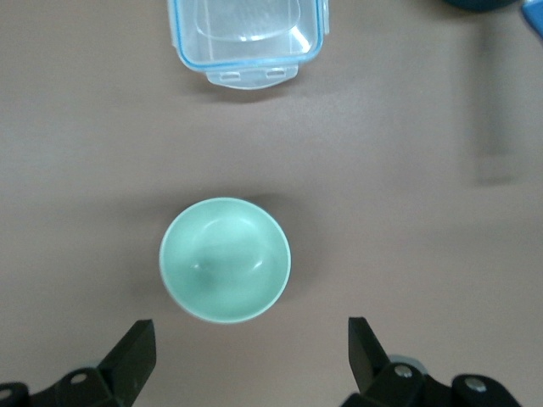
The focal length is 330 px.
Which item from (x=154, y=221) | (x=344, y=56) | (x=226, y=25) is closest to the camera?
(x=226, y=25)

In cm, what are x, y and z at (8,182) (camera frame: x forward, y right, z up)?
(37.2, -30.3, 2.5)

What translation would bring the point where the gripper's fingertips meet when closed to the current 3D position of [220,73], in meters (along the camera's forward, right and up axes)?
(0.126, -0.037, 0.176)

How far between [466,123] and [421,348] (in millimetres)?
272

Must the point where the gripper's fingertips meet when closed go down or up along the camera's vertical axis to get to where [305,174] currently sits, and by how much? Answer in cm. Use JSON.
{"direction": "up", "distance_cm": 9.4}

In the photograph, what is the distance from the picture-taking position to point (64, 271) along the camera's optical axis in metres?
0.39

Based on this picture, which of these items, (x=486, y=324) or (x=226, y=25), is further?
(x=486, y=324)

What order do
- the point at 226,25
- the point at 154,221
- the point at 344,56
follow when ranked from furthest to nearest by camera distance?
the point at 154,221 > the point at 344,56 > the point at 226,25

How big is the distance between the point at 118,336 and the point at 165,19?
37.0 centimetres

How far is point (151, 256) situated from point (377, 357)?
32.6 cm

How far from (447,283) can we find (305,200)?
19.8cm

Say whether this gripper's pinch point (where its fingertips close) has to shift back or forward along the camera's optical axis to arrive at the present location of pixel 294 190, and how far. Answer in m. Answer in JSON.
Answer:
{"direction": "forward", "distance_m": 0.211}

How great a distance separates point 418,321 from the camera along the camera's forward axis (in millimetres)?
394

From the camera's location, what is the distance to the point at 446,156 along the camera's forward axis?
369 millimetres

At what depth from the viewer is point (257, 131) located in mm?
366

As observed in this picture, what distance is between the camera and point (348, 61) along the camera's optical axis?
355mm

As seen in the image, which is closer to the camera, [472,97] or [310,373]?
[472,97]

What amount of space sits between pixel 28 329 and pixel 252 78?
0.40 m

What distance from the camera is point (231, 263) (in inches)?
14.83

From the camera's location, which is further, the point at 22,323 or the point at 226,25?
the point at 22,323

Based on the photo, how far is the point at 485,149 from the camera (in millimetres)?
367

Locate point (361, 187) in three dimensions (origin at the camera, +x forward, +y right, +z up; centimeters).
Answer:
(37.4, 9.9, 1.9)

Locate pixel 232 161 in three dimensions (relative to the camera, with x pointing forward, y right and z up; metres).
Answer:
(0.371, -0.046, 0.049)

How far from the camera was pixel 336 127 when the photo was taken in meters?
0.36

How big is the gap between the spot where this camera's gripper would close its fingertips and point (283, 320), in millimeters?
246

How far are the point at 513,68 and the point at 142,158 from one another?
0.42 meters

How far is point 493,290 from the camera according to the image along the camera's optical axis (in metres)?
0.39
